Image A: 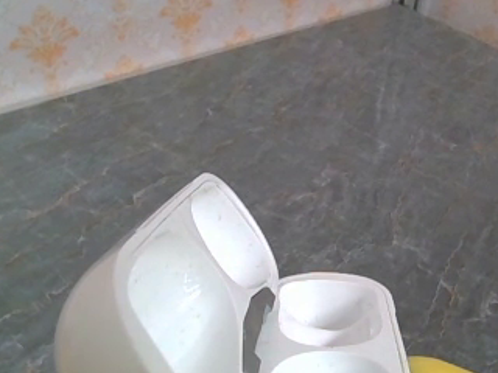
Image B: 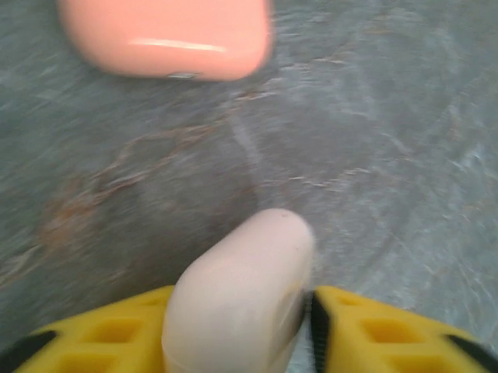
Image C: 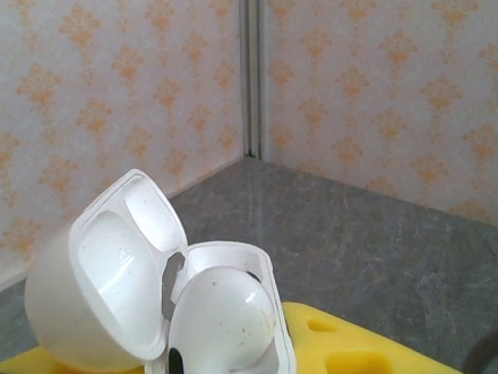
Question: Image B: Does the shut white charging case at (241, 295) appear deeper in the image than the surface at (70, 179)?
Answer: No

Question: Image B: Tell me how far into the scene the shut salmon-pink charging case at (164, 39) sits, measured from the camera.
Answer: Roughly 8.2 cm from the viewpoint.

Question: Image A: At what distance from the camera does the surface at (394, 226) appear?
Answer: Its depth is about 42.6 cm.

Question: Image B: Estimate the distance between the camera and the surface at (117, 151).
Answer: The camera is 9.2 cm from the surface at (117, 151).

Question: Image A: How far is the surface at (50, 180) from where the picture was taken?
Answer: The camera is 44.7 cm from the surface at (50, 180).

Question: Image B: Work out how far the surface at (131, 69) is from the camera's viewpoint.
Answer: 8.5 cm.

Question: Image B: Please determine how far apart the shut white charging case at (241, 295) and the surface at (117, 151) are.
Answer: roughly 5.8 cm

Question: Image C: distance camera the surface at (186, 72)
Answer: The depth is 73.7 cm.

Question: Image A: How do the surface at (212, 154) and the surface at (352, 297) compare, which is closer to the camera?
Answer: The surface at (352, 297) is nearer.

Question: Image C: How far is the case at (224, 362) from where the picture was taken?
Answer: It's 6.1 cm away.

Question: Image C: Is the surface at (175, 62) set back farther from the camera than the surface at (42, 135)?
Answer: Yes

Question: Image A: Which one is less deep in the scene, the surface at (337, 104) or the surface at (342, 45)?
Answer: the surface at (337, 104)

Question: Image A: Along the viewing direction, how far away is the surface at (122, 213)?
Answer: Around 42.3 cm.

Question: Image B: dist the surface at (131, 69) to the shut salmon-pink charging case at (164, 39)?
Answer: About 1.3 cm.

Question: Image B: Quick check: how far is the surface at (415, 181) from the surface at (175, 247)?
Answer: It's about 12.3 cm.

